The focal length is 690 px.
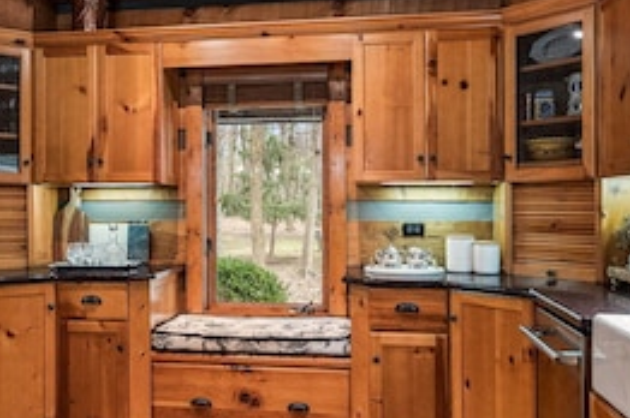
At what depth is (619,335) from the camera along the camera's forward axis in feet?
6.23

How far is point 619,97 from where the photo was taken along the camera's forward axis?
2952mm

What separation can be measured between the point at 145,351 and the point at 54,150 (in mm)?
1242

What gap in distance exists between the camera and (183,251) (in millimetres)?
4036

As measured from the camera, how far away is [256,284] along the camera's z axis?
161 inches

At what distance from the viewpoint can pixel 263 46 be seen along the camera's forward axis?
3721 millimetres

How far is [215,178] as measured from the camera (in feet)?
13.4

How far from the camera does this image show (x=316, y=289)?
4.05 metres

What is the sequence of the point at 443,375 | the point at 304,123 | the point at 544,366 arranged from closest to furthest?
the point at 544,366
the point at 443,375
the point at 304,123

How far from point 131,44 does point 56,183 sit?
2.90 ft

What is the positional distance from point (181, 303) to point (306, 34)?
1.70 metres

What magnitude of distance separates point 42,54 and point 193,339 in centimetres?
180

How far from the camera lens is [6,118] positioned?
358 centimetres

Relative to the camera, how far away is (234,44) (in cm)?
372

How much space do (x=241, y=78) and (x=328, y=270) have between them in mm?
1227

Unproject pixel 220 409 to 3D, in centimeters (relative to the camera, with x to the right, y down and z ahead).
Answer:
(-50, 101, 341)

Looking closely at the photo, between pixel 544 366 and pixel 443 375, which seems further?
pixel 443 375

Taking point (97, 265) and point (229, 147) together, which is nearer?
point (97, 265)

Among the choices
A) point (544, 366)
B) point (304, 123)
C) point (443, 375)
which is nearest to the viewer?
point (544, 366)

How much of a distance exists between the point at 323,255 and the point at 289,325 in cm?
53

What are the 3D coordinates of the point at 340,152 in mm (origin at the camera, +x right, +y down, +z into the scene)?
(119, -319, 3983)

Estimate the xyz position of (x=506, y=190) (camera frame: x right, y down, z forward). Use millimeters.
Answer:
(936, -86, 3599)

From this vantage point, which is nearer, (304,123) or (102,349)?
(102,349)
